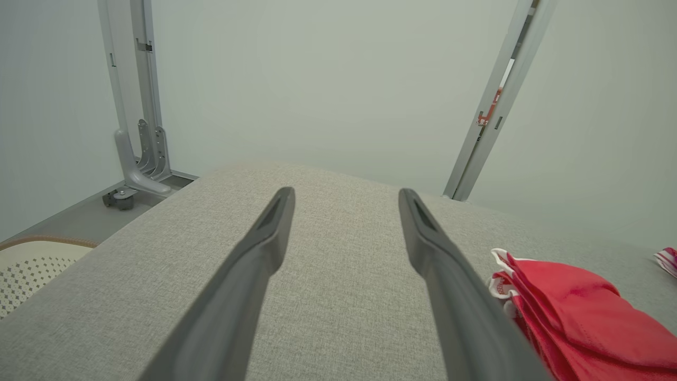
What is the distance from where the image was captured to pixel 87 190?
28.02 inches

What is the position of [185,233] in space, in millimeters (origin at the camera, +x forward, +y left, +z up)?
(302, 180, -61)

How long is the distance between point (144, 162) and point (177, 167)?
0.455 ft

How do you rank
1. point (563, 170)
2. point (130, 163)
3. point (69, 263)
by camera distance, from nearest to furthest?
point (69, 263), point (563, 170), point (130, 163)

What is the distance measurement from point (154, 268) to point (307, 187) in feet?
0.781

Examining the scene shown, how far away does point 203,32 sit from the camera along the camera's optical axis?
730 millimetres

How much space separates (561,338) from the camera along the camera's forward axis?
18.6 centimetres

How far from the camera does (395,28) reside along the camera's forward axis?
643mm

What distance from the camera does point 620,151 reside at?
65.5 centimetres

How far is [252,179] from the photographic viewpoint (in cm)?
43.9

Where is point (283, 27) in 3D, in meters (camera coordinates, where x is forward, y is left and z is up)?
(0.689, 0.148, 0.414)

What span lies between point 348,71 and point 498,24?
37.6 cm

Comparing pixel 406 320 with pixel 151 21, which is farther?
pixel 151 21

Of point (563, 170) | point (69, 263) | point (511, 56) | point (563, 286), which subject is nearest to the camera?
point (563, 286)

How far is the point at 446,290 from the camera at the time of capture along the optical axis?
0.069m

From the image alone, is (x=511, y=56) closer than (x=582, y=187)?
Yes

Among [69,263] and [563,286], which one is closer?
[563,286]

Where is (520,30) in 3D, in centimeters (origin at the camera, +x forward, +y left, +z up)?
(60.0, -43.5, 36.1)

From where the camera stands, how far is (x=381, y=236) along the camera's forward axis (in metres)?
0.341

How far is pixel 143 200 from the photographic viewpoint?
86.8 cm

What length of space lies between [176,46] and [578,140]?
116.9 cm

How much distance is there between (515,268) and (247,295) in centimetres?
25.5

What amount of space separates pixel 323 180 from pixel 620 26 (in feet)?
2.521
